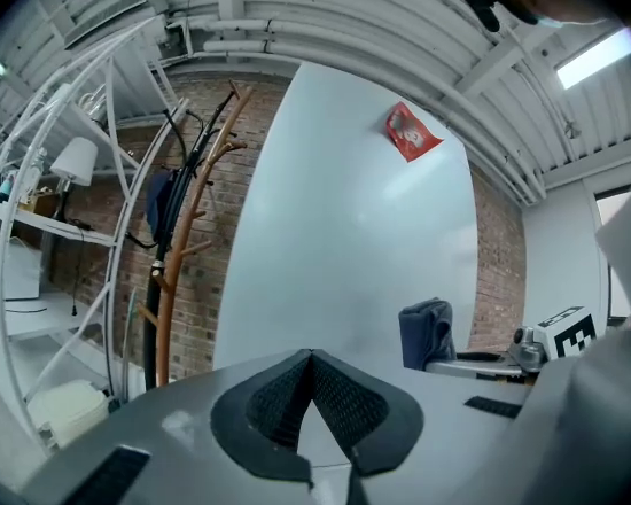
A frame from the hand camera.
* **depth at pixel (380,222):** 27.2 centimeters
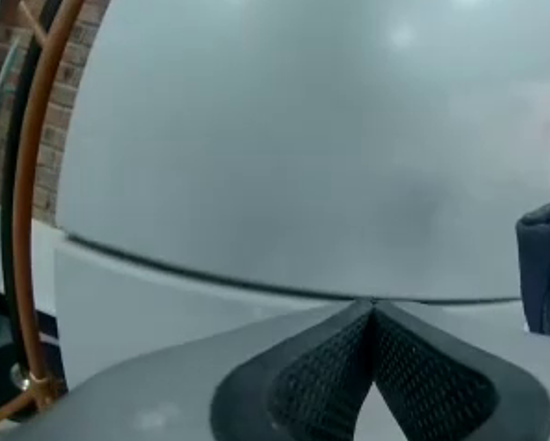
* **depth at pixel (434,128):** 18.6 centimeters
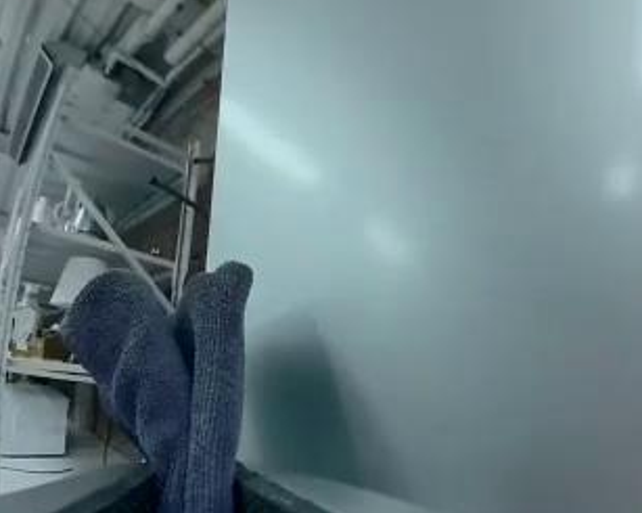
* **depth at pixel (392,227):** 13.0 centimeters
